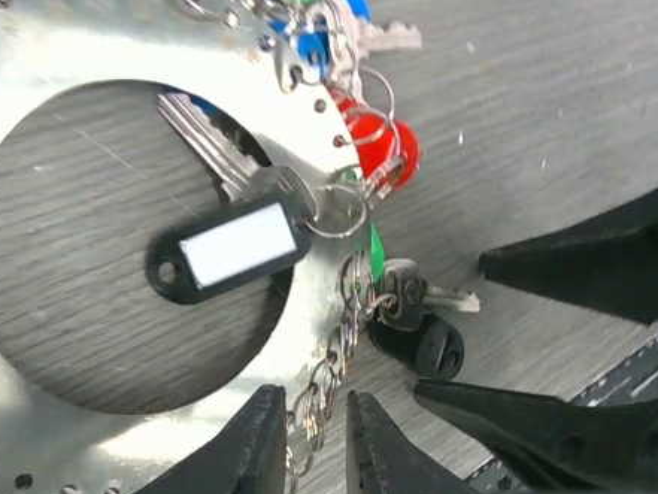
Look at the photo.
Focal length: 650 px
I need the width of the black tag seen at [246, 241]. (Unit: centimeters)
2.2 cm.
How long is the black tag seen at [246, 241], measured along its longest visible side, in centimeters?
4.8 cm.
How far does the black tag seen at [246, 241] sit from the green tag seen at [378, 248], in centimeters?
4.6 cm.
